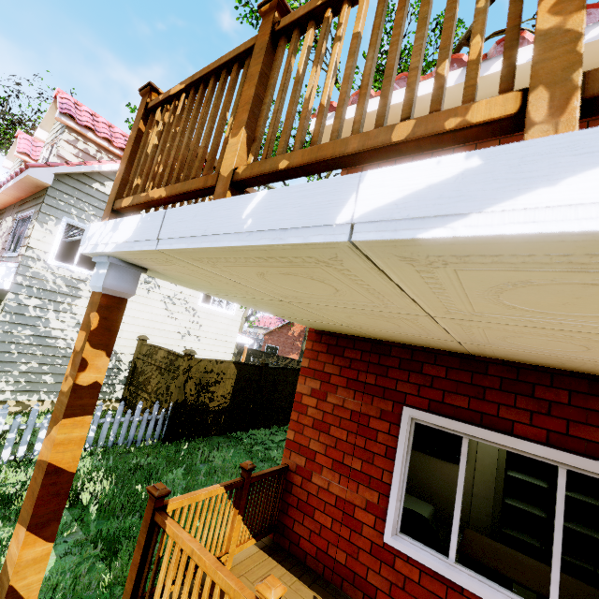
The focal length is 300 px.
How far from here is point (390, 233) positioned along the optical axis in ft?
2.41

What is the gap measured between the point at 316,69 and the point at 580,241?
1111mm

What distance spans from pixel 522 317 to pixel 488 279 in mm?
515

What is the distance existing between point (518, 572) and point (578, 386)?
198 cm

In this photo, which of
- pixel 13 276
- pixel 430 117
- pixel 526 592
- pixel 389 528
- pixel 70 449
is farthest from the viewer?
pixel 13 276

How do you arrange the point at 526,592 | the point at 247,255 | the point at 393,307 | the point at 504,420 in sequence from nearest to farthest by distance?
the point at 247,255
the point at 393,307
the point at 504,420
the point at 526,592

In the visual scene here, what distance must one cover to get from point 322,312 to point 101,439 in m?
7.33

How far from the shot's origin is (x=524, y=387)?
2.85 metres

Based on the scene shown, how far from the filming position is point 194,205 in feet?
4.22

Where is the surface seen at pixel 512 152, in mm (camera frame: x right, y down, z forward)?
(441, -305, 620)

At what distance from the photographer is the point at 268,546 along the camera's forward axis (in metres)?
3.78

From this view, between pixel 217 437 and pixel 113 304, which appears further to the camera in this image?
pixel 217 437

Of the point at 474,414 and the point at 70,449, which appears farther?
the point at 474,414

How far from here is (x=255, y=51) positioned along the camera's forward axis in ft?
4.68

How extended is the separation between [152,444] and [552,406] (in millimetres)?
8380

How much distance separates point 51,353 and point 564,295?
36.0 ft

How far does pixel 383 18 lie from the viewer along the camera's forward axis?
3.48ft

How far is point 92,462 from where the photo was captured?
244 inches

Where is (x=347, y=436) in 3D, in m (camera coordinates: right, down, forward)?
(0.59, 1.69, 3.69)

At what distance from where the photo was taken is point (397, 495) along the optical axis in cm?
321

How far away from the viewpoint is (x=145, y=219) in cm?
152

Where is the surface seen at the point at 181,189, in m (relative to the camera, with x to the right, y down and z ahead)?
(-0.60, -0.56, 1.52)

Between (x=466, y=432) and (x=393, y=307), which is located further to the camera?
(x=466, y=432)
